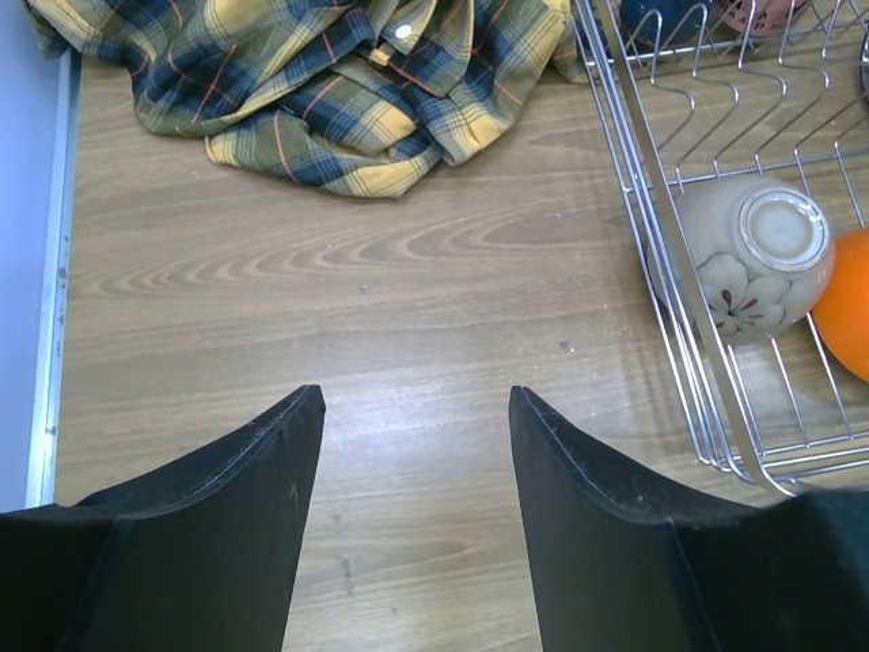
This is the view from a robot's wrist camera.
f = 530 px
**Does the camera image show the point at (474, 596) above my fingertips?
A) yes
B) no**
B

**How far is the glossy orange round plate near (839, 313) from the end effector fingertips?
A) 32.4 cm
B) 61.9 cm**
A

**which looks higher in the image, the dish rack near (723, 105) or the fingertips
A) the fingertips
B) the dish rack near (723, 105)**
B

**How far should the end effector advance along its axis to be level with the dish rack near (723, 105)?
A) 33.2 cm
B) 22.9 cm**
A

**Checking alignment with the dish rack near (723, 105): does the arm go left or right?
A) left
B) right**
B

